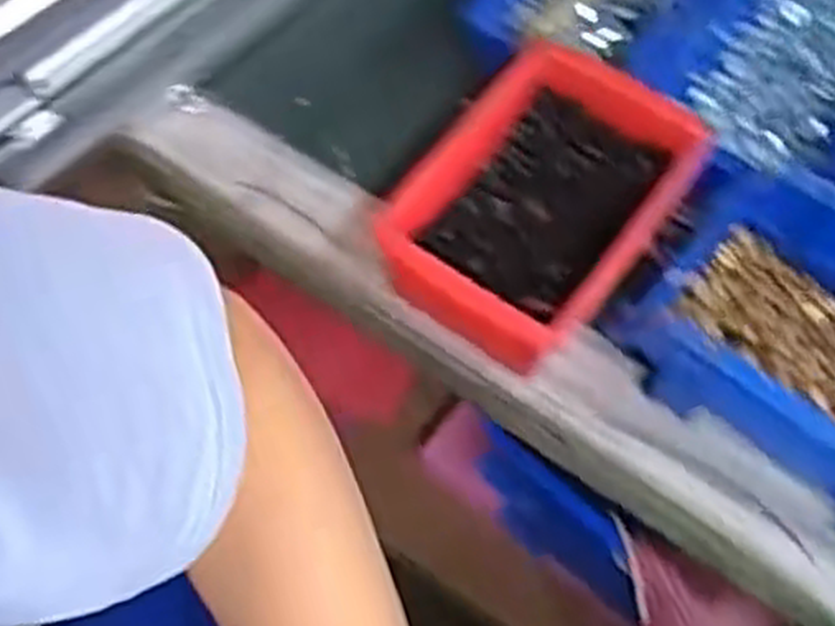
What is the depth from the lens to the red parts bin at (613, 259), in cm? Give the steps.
Edges: (635, 79), (439, 323)
True size across the view: about 14.9 cm
Apparent size = sqrt((635 - 439)^2 + (323 - 79)^2) = 313 px
Focal length: about 1040 px
Depth = focal length * true size / apparent size = 1040 * 14.9 / 313 = 49.5 cm
